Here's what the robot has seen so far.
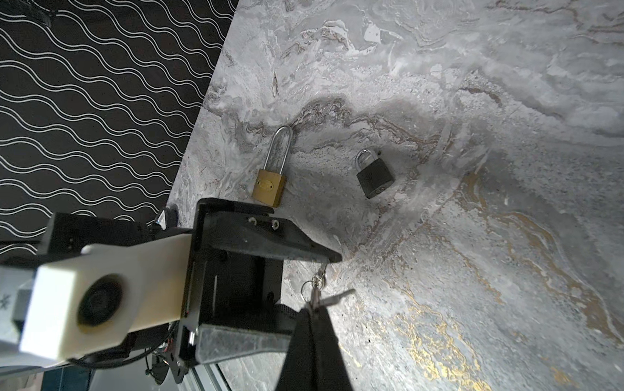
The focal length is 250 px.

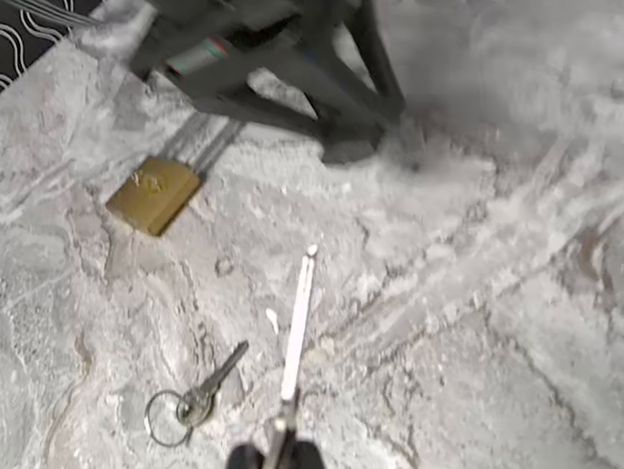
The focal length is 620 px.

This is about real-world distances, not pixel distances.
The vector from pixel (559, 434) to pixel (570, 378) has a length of 1.9 cm.
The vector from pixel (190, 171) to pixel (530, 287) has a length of 21.5 cm.
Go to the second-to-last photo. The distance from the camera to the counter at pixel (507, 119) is 19.9 cm.
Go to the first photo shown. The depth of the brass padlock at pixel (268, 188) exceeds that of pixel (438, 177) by 13.4 cm.
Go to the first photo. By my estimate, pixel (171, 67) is 61.4 cm from the camera.
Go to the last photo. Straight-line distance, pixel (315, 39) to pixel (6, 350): 28.5 cm.
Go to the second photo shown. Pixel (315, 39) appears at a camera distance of 20.9 cm.
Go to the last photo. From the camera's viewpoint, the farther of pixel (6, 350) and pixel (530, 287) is pixel (6, 350).
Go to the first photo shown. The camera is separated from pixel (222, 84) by 56.8 cm.
